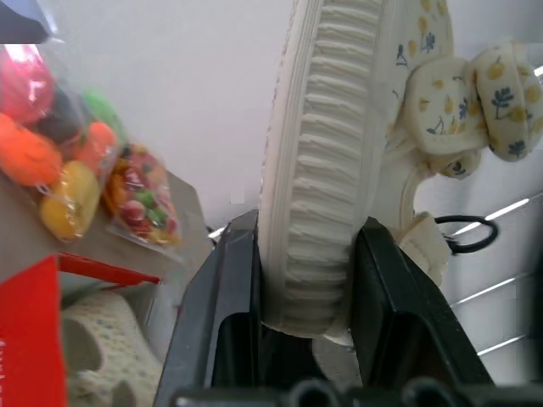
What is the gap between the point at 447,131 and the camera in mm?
122

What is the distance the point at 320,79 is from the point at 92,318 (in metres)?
0.307

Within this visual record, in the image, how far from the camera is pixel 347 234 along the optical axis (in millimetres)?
70

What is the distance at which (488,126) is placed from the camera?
135 millimetres

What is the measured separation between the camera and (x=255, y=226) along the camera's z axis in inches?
3.07

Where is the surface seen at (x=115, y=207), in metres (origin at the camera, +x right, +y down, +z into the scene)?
(-0.207, 0.003, 0.443)

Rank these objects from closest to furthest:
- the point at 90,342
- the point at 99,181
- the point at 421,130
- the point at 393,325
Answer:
the point at 393,325 → the point at 421,130 → the point at 90,342 → the point at 99,181

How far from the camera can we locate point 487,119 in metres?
0.132

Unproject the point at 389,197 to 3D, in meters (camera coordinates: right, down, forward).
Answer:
(0.039, -0.003, 0.112)

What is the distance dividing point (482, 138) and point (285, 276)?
0.114m

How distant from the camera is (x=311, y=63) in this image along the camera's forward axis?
69 mm

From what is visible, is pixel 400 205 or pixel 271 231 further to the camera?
pixel 400 205

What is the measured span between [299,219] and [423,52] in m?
0.075

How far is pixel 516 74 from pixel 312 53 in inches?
3.45

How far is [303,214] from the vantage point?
6.8 cm

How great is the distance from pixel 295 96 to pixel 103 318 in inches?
11.98

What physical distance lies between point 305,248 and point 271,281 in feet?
0.035

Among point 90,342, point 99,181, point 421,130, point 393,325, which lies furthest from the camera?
point 99,181

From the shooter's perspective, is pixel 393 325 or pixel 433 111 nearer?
pixel 393 325

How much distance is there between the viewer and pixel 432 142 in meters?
0.118

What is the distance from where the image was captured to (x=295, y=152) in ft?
0.222

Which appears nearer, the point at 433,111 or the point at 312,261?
the point at 312,261

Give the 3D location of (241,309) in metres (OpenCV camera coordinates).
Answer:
(-0.005, 0.018, 0.059)
